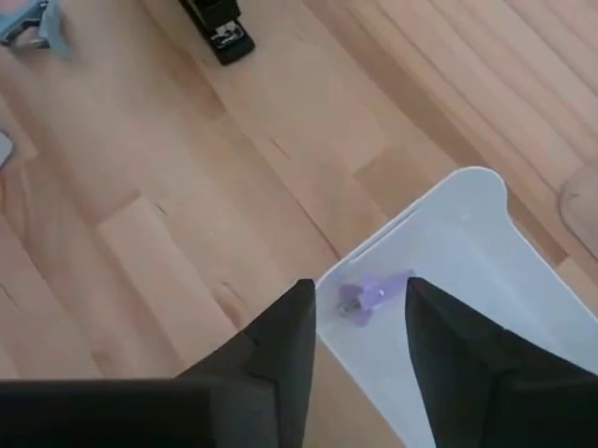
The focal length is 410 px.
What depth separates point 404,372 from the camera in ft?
0.913

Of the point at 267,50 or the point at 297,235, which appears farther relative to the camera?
the point at 267,50

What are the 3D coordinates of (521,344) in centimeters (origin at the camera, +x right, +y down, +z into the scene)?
(3.8, 2.0, 6.6)

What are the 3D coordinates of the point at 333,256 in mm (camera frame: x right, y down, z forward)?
(26, 25, 302)

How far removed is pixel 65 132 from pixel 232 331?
8.21 inches

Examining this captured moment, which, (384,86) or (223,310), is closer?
(223,310)

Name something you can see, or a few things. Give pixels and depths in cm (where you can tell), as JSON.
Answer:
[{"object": "white tray", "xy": [479, 286], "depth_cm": 28.9}, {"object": "purple stapler remover", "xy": [366, 295]}]

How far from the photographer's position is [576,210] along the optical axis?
302mm

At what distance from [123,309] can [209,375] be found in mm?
270

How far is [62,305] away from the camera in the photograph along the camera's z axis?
0.304 m

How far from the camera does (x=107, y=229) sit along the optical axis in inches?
12.41

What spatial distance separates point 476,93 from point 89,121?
317 millimetres

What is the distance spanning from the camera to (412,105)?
0.327 meters

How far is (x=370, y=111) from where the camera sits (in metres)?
0.328

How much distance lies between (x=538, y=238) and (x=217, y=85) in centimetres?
28.3

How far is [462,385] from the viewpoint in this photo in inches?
2.77

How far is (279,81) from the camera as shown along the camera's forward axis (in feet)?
1.106

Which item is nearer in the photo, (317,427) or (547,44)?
(317,427)
